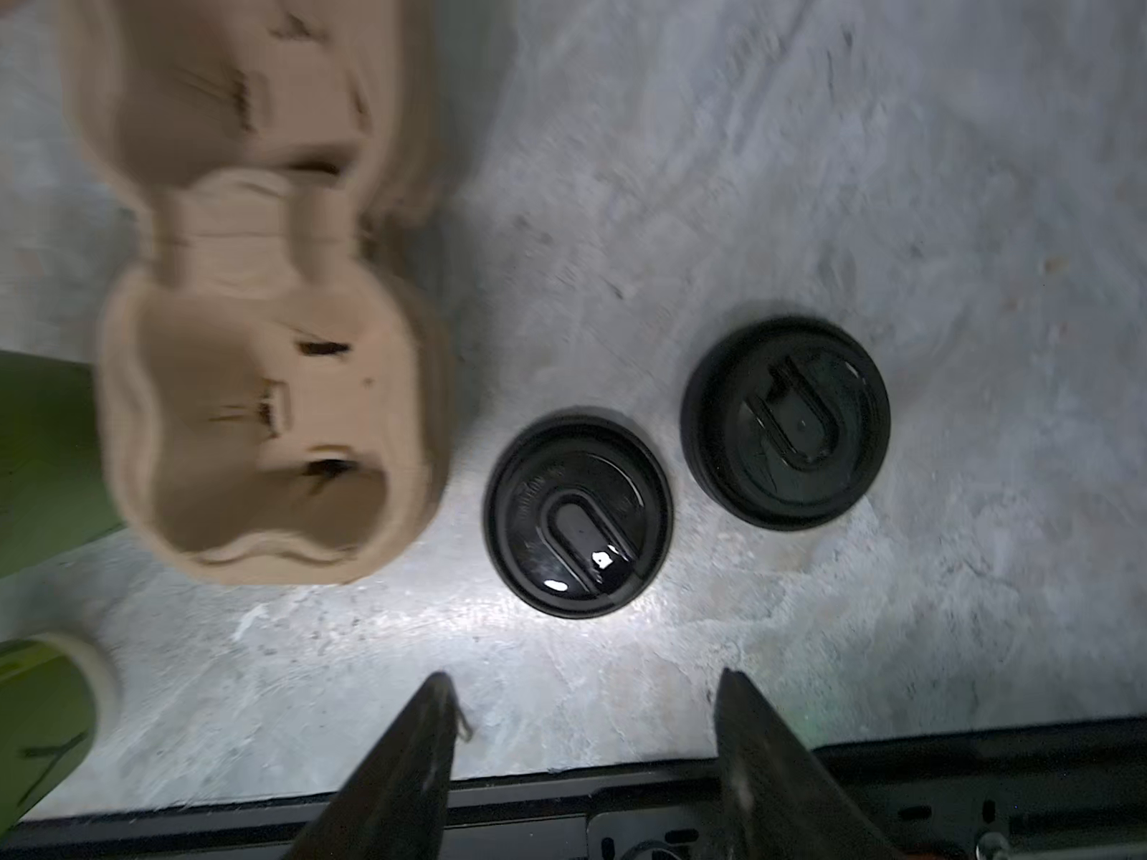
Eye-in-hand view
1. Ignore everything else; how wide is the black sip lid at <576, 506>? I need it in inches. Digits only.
3.3
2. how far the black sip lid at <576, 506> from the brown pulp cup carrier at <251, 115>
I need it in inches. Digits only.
7.5
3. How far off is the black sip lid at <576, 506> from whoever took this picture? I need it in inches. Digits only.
8.3
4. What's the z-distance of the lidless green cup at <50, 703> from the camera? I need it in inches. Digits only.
8.0
